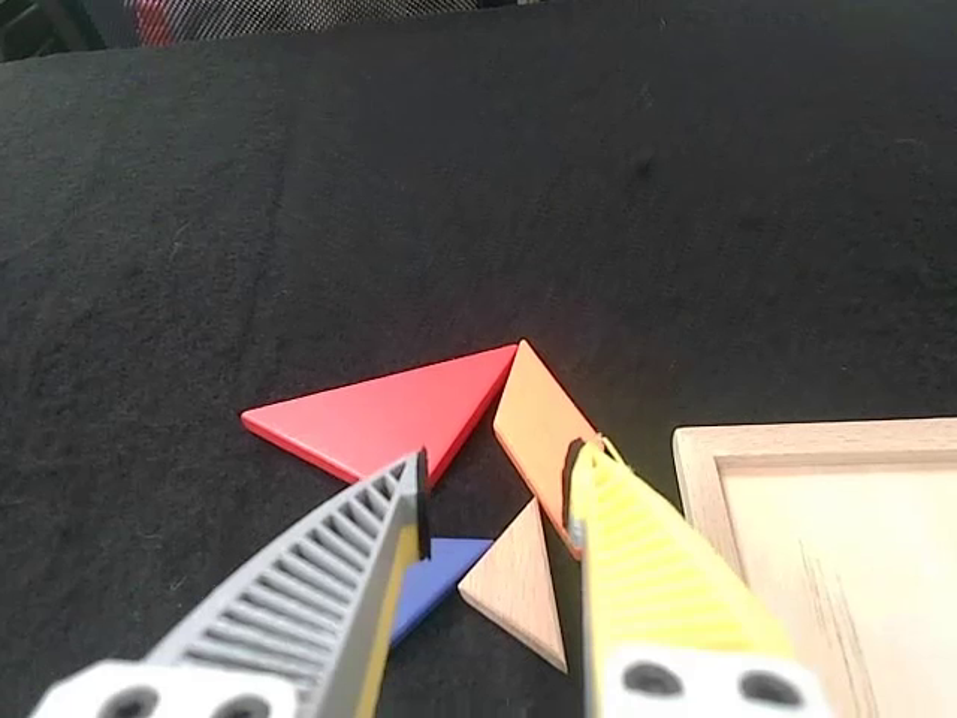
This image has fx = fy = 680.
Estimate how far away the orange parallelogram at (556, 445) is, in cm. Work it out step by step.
Physical size ≈ 2.6 cm
Opposite edges: (518, 470), (590, 424)
Size in the image = √((590 − 518)² + (470 − 424)²) = 85 px
Distance = focal length × physical size ÷ size in the image = 680 × 2.6 ÷ 85 = 20.8 cm
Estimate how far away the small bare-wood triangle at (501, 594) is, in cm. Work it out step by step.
Physical size ≈ 2.4 cm
Opposite edges: (463, 601), (552, 585)
Size in the image = √((552 − 463)² + (601 − 585)²) = 90 px
Distance = focal length × physical size ÷ size in the image = 680 × 2.4 ÷ 90 = 18.1 cm
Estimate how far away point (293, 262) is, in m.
0.269
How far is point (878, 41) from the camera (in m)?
0.335
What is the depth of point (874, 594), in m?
0.173
